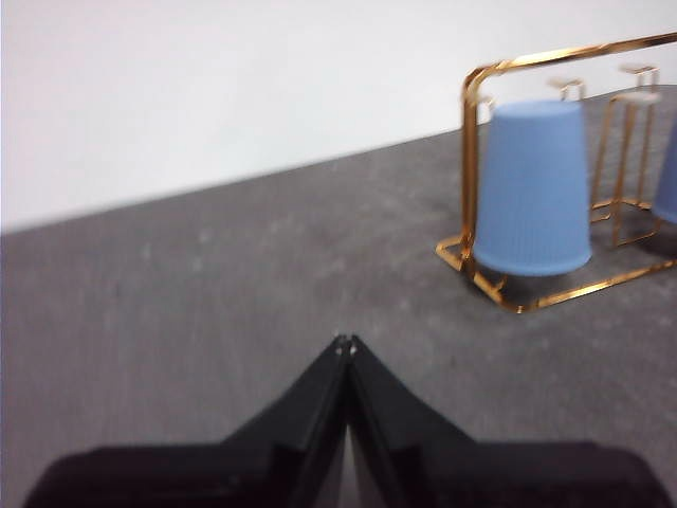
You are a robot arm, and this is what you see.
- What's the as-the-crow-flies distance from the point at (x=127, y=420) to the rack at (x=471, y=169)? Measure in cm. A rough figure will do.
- 30 centimetres.
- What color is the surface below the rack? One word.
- Gray.
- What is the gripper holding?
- The gripper isn't holding anything.
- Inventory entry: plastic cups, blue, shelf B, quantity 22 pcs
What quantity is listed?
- 22 pcs.
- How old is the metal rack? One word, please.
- Unknown.
